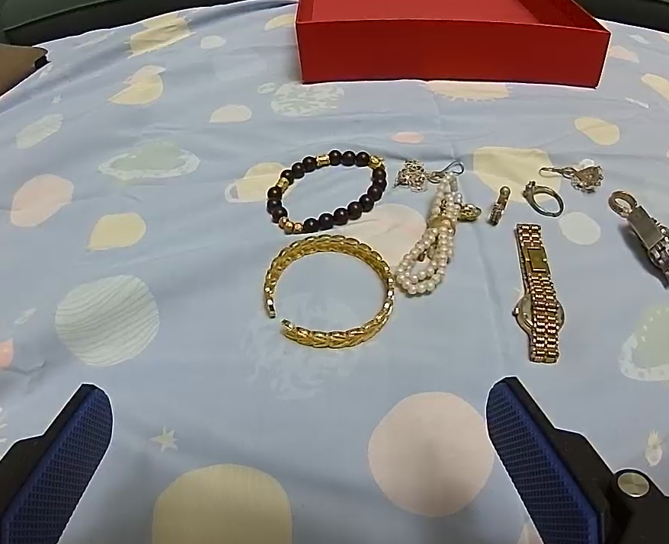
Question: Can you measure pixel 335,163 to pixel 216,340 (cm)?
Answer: 12.7

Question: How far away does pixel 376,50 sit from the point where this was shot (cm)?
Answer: 30.5

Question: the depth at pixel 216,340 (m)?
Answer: 0.196

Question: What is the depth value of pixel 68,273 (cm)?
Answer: 22.3

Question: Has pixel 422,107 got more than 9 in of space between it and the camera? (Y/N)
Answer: Y

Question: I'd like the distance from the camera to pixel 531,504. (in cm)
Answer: 8.7

